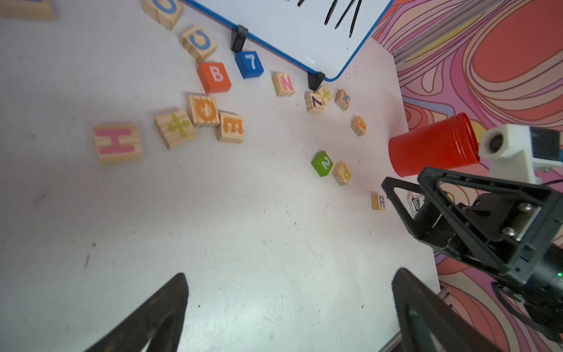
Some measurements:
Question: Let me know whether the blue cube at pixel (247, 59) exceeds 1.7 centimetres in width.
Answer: Yes.

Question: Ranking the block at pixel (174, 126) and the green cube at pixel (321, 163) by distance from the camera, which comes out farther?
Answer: The green cube.

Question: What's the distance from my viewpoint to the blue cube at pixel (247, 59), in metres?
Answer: 0.268 metres.

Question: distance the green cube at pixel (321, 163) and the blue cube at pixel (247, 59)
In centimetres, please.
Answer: 18.0 centimetres.

